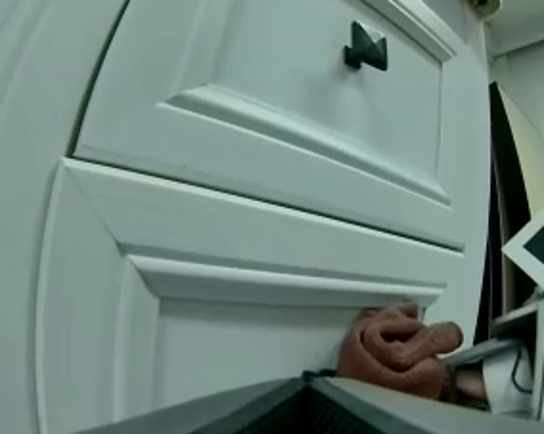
Operator: what depth is pixel <518, 146> at
[centimetres]
Robot: 133.9 cm.
Operator: How far back from the lens is pixel <265, 419> in centimetres?
Robot: 7.7 cm.
Operator: How far does pixel <169, 37> lie from the point of view of this shot in centimetres?
Robot: 12.9 cm.
Operator: Say the depth of pixel <309, 371>. [centimetres]
Robot: 15.5 cm.
Operator: Give the depth of pixel <271, 209> relative to the camera. [centimetres]
Robot: 14.4 cm.
Operator: Can you tell how far pixel <265, 285> is from the camera in centimetres?
Robot: 14.0 cm.
Operator: Could you estimate how far pixel <251, 257> is from the camera in centimetres?
Robot: 13.8 cm.
Operator: what is distance between pixel <169, 37> and pixel <309, 371>
[centimetres]
Robot: 19.6 cm.
